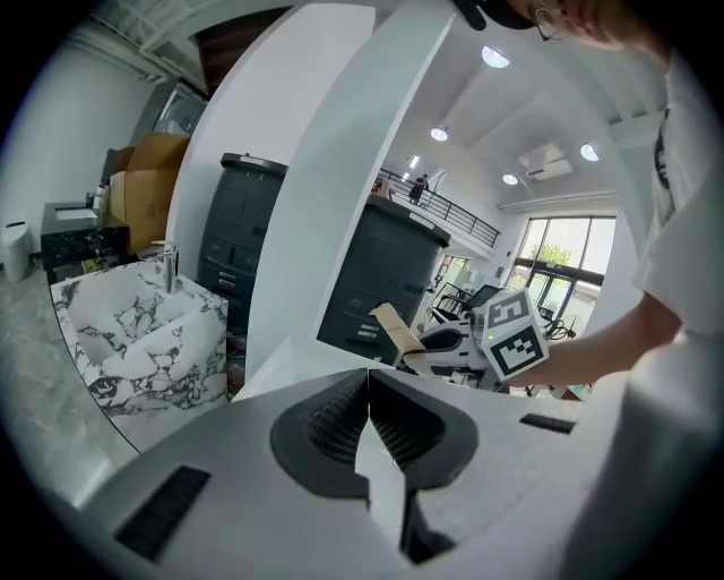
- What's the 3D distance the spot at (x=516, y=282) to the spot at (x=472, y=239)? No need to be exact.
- Best guess: 8 feet.
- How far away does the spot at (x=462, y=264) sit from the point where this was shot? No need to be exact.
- Its depth is about 21 feet.
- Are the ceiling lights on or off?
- The ceiling lights are on.
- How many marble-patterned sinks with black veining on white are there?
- Just one
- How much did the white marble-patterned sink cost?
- Can't tell from the photo
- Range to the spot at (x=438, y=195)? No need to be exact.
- 18 feet, roughly.
